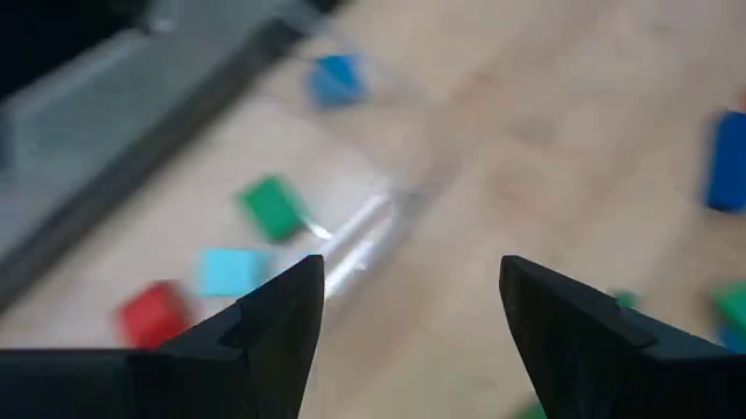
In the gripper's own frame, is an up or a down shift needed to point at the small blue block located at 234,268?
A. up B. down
B
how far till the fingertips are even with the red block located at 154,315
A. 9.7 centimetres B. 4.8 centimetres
A
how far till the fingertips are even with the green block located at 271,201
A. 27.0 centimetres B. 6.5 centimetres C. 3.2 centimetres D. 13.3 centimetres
D
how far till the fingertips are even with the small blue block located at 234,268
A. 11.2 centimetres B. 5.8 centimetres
A
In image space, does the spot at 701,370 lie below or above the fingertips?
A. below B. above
A
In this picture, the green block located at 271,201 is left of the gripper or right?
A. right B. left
B
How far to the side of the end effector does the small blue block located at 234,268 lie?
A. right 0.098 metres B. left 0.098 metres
B
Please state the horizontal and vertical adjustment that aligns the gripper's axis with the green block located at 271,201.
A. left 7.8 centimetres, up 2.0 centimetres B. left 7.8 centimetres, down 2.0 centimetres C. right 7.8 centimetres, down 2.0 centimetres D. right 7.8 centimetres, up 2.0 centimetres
B
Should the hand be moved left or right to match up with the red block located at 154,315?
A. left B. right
A
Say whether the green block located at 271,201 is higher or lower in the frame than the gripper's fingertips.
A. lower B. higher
B
